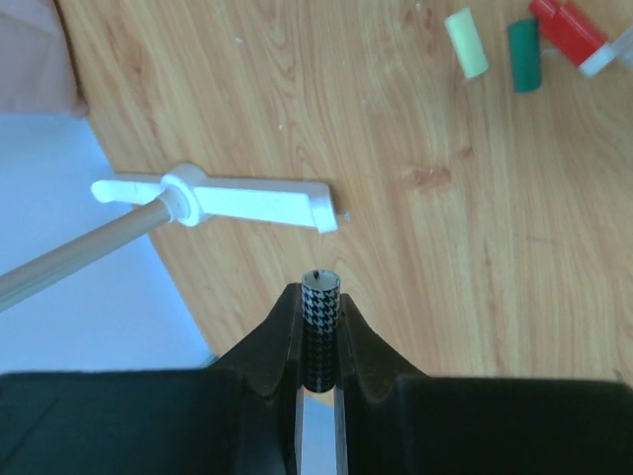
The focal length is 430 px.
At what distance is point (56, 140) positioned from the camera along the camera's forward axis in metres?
0.504

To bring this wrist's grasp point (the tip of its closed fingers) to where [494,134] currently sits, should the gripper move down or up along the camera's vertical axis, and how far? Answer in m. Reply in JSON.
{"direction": "up", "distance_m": 0.075}

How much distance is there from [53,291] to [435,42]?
1.709ft

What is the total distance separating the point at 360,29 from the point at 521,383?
242mm

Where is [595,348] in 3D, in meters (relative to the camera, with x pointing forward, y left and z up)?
(0.261, -0.174, -0.069)

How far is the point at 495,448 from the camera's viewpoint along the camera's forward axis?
3.1 centimetres

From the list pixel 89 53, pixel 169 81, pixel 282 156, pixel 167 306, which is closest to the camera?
pixel 282 156

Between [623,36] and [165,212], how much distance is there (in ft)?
1.164

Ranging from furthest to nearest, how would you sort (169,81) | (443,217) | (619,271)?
(169,81), (443,217), (619,271)

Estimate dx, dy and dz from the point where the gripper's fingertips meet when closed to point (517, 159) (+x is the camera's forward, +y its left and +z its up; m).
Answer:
(0.077, -0.106, 0.062)

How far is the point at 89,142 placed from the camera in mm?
527

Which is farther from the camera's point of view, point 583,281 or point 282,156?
point 282,156

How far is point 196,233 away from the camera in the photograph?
19.38 inches

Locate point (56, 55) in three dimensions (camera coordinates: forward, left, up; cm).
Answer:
(42.0, 25.5, 17.8)

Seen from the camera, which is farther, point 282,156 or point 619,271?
point 282,156

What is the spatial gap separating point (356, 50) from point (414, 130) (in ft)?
0.187

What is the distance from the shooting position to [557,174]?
0.716ft

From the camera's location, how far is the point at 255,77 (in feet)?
1.006

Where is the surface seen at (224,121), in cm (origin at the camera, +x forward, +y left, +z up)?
(35.3, 7.6, 9.6)

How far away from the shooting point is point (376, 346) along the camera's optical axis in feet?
0.297

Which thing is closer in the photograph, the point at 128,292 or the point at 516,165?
the point at 516,165

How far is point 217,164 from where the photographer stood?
393mm

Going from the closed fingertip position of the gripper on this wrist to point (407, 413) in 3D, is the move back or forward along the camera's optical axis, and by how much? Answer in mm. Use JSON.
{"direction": "back", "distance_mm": 117}

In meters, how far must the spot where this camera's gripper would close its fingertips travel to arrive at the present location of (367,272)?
0.205

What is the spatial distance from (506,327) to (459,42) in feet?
0.629

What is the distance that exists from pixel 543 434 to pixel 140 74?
1.405 feet

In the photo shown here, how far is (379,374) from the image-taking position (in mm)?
75
